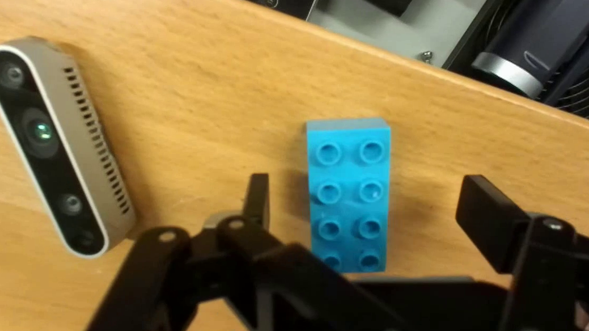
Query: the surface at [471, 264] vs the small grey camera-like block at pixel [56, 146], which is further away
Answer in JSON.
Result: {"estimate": "surface at [471, 264]"}
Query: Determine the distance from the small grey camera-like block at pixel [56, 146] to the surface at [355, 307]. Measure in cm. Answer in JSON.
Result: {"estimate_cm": 13.9}
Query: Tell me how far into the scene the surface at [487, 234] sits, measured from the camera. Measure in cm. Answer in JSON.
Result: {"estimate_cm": 14.0}
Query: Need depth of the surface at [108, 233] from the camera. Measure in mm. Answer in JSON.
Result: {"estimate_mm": 171}
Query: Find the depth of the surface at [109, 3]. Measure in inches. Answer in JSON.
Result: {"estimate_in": 6.5}
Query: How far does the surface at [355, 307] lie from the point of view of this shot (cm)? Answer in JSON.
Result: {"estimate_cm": 7.4}
